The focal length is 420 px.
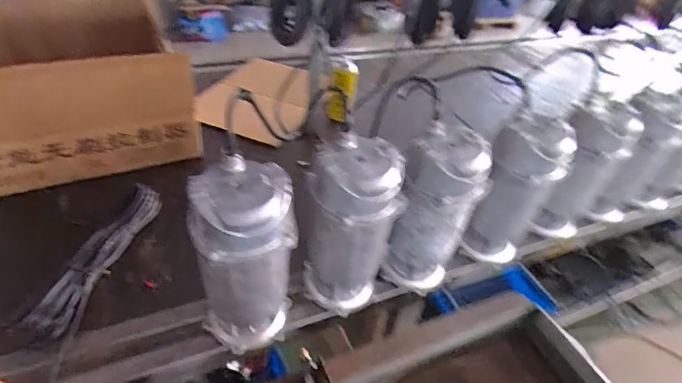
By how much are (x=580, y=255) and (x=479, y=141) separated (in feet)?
5.589

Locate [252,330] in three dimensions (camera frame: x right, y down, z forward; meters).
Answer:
(-0.141, 0.222, 0.670)

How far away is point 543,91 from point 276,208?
1393 mm

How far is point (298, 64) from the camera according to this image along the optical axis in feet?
4.767

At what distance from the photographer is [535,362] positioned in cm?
75.0

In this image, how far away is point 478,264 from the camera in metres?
0.855

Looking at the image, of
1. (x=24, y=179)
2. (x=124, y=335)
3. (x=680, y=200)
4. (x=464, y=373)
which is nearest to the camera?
(x=124, y=335)

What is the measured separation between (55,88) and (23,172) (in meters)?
0.209

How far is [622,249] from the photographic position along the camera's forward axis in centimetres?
198.0

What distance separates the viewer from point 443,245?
0.732 meters

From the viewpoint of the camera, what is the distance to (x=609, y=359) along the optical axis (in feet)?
5.132

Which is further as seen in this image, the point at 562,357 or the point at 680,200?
the point at 680,200

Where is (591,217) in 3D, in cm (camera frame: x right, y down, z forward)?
(59.7, 6.1, 99.9)

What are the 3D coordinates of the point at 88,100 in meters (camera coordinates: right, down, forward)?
(-0.509, -0.183, 0.847)

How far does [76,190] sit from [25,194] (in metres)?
0.111

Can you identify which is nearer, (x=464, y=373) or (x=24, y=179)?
(x=464, y=373)

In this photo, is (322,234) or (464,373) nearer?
(322,234)

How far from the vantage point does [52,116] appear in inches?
33.23

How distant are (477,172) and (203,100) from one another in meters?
0.760

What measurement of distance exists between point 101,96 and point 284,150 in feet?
1.484

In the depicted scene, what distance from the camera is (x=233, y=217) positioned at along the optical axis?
489 millimetres

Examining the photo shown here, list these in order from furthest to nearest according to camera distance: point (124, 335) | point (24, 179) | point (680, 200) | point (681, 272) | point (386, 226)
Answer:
1. point (681, 272)
2. point (680, 200)
3. point (24, 179)
4. point (124, 335)
5. point (386, 226)

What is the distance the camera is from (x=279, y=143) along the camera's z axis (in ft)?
3.668
